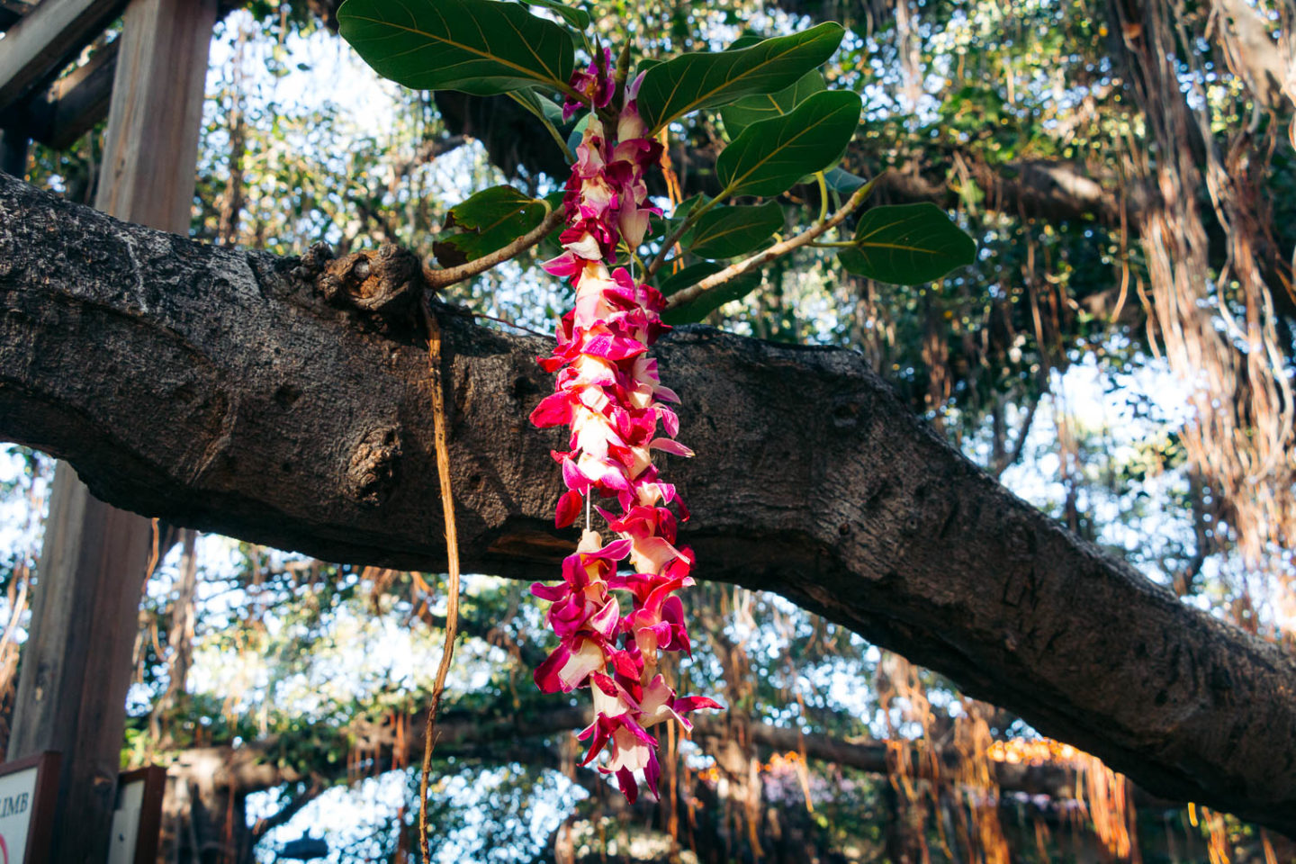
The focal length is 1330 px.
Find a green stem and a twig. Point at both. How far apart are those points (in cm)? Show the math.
Green stem: pixel (680, 230), depth ≈ 94.3 cm
Twig: pixel (770, 253), depth ≈ 95.0 cm
Gap across the image ≈ 6.6 cm
Depth gap = 95.0 - 94.3 = 0.7 cm
Straight-line distance = sqrt(gap across the image^2 + depth gap^2) = sqrt(6.6^2 + 0.7^2) = 6.6 cm
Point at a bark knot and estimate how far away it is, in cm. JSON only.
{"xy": [365, 280], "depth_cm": 87.7}
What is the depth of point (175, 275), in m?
0.822
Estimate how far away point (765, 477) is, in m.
1.021
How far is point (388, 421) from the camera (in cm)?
87.0
